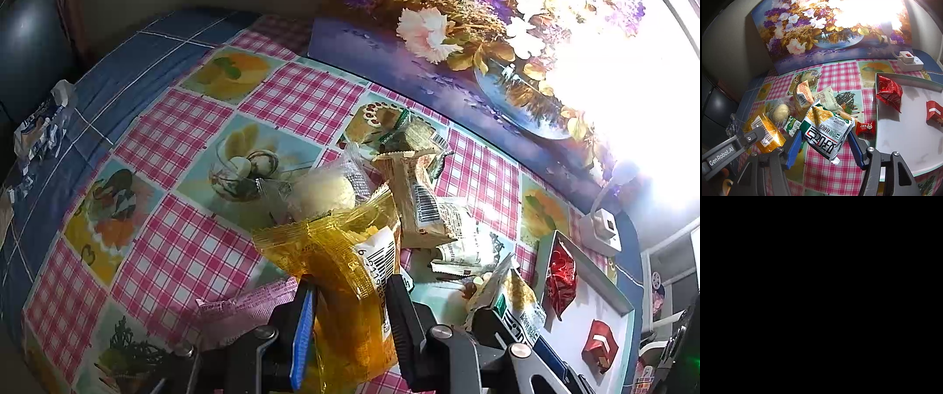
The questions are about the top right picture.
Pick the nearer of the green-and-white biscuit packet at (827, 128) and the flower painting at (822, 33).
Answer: I'd say the green-and-white biscuit packet.
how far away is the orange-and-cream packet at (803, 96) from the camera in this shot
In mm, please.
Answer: I'd say 215 millimetres.
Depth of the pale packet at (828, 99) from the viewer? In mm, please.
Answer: The pale packet at (828, 99) sits about 219 millimetres away.
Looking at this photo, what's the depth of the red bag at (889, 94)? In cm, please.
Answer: The red bag at (889, 94) sits about 14.8 centimetres away.
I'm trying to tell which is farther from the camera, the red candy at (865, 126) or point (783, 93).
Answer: Point (783, 93), I'd say.
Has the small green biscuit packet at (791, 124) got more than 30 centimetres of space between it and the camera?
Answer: no
